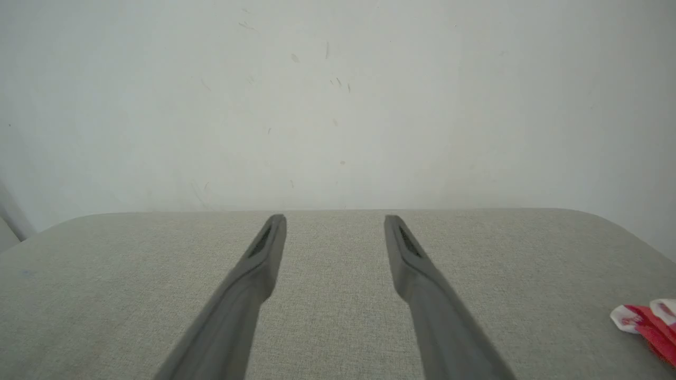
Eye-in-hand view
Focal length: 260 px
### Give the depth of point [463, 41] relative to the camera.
From the viewpoint of this photo, point [463, 41] is 442 millimetres away.

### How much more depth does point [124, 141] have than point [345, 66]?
Subtracting the depth of point [345, 66] from that of point [124, 141] gives 159 millimetres.

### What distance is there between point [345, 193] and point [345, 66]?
Straight-line distance, point [345, 193] to point [345, 66]: 260 millimetres.

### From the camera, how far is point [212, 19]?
The estimated depth of point [212, 19] from the camera is 487 millimetres.

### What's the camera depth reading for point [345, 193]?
Relative to the camera, point [345, 193] sits at a depth of 611 millimetres.

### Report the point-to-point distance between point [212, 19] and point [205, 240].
As the crow flies, point [212, 19] to point [205, 240] is 419 millimetres.

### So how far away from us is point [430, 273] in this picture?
In camera coordinates, point [430, 273] has a depth of 79 millimetres.

